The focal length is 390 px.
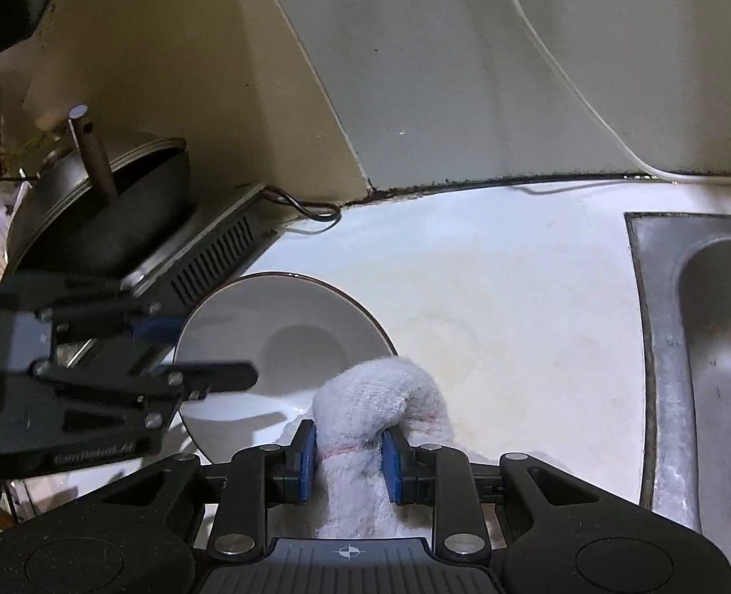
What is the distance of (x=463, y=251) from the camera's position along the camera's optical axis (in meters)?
0.336

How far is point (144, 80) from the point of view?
0.501 meters

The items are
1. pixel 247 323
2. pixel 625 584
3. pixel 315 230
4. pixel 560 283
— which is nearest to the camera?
pixel 625 584

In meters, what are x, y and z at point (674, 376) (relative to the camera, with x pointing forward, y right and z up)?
(0.166, 0.173, -0.038)

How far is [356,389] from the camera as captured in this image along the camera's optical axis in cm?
12.8

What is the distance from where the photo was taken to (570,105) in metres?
0.320

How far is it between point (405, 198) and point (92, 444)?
43.2 cm

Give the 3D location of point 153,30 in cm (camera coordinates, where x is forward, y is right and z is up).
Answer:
(42.7, -30.4, 41.2)

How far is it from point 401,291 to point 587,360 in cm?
16.3

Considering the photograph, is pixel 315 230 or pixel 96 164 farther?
pixel 315 230

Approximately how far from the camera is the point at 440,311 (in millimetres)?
285

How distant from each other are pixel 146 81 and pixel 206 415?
0.599 m

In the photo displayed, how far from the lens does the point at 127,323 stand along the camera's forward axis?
0.612 feet

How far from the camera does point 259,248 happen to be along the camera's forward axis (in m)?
0.532

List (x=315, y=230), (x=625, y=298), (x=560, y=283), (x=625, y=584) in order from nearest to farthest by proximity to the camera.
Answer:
(x=625, y=584) < (x=625, y=298) < (x=560, y=283) < (x=315, y=230)

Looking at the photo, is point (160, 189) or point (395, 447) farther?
point (160, 189)

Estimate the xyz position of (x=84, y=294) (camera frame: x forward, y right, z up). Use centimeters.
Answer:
(17.2, -14.9, 0.5)

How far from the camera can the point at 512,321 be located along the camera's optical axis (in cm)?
24.9

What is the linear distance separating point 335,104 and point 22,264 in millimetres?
396

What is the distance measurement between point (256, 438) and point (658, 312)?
9.84 inches

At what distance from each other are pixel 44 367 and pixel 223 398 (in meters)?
0.085

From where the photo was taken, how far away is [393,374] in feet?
0.433

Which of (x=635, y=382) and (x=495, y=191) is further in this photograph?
(x=495, y=191)
